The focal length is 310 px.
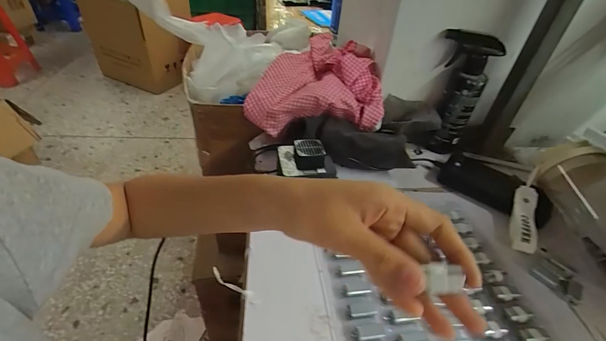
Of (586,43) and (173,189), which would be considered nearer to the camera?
(173,189)

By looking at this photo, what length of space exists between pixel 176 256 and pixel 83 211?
1051 mm

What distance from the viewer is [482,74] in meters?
0.49

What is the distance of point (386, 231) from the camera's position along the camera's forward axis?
0.20 meters

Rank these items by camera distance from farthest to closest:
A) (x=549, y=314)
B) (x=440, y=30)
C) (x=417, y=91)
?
(x=417, y=91) → (x=440, y=30) → (x=549, y=314)

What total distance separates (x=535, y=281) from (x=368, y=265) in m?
0.32

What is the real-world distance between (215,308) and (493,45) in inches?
31.49

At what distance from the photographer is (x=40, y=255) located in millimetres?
212

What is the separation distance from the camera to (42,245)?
212 millimetres

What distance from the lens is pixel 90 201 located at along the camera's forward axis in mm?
246

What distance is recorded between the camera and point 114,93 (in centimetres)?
203.8

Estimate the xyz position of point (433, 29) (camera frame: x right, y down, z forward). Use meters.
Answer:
(0.205, -0.221, 0.486)

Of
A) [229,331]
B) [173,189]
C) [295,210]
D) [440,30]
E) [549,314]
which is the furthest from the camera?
[229,331]

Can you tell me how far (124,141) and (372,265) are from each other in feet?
6.35

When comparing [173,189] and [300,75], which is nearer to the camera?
[173,189]

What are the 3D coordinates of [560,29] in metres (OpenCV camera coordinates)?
(0.357, -0.197, 0.431)

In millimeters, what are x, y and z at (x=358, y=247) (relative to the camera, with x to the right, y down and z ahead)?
(33, 45, 183)

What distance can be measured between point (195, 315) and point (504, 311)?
37.83 inches

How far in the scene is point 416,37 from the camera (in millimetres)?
495

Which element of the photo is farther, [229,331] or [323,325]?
[229,331]

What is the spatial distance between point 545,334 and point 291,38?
2.408ft

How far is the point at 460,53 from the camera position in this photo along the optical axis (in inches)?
19.29

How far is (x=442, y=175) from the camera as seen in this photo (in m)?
0.52
